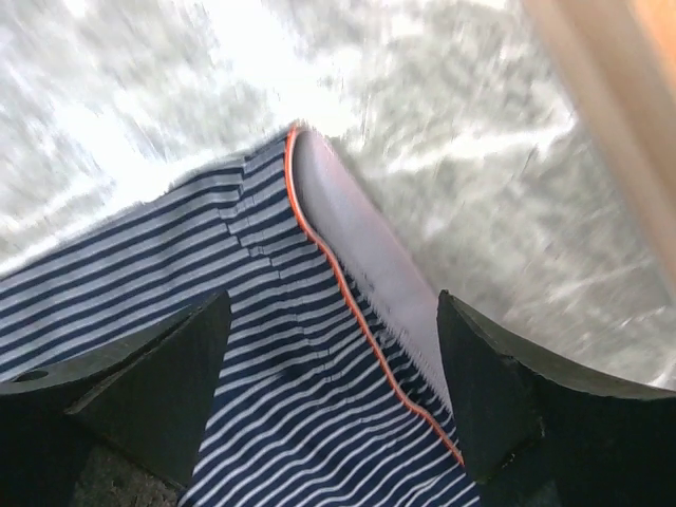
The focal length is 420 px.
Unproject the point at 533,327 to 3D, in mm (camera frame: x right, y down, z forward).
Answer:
(84, 34, 185)

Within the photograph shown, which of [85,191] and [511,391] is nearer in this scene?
[511,391]

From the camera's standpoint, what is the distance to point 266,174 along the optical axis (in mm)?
163

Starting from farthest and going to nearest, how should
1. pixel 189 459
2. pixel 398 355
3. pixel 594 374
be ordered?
pixel 398 355 → pixel 189 459 → pixel 594 374

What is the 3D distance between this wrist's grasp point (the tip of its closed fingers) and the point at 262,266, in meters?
0.04

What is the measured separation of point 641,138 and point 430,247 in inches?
3.28

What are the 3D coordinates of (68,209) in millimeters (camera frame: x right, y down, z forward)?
(-112, -17, 166)

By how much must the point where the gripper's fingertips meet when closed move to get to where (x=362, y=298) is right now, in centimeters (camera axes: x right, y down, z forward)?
(1.2, 0.1, 2.8)

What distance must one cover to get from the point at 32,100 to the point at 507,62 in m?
0.18

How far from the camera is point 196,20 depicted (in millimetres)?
154

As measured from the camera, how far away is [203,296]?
175mm

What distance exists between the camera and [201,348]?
0.12 m

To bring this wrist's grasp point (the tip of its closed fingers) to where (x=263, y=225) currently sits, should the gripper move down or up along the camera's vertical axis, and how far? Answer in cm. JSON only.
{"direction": "up", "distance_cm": 2.9}

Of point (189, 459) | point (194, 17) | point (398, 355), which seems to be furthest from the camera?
point (398, 355)

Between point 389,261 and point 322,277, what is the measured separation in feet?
0.09

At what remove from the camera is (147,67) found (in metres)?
0.16

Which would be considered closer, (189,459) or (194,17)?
(189,459)

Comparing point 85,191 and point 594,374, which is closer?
point 594,374

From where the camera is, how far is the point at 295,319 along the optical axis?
179 millimetres

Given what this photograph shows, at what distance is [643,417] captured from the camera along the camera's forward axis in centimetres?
4.5

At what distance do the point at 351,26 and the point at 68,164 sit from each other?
4.84 inches

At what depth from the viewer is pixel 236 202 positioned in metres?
0.17

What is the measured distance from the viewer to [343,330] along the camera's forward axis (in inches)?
7.10

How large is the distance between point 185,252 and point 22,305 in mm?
74

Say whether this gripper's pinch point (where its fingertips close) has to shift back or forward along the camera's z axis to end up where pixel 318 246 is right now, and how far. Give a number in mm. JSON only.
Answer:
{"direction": "forward", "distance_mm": 22}

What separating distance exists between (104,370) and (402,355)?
12.9 cm

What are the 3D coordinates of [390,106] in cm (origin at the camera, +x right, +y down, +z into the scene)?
(1.7, -5.7, 16.3)
